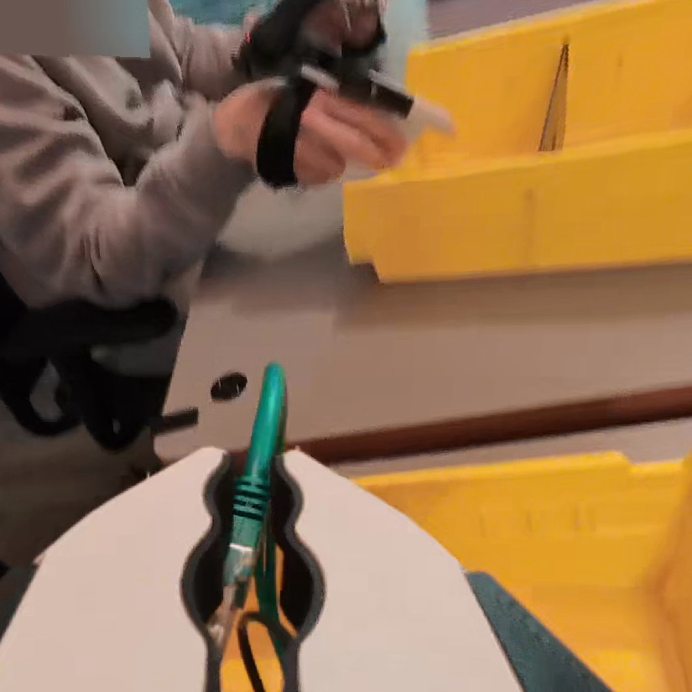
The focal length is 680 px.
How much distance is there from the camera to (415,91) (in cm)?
72.3

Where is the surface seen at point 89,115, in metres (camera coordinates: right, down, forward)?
(-0.301, -0.255, 0.824)

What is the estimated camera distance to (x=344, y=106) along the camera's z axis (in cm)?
59.9

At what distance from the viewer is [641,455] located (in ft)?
1.461

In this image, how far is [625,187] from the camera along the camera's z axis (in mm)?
519

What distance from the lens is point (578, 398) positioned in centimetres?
48.4

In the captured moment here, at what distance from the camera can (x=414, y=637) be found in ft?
0.265

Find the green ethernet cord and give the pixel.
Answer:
[257,492]

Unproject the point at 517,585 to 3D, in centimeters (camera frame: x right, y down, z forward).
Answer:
(10.0, 14.3, 39.1)

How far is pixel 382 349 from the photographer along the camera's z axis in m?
0.575

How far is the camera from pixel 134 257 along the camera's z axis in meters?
0.726
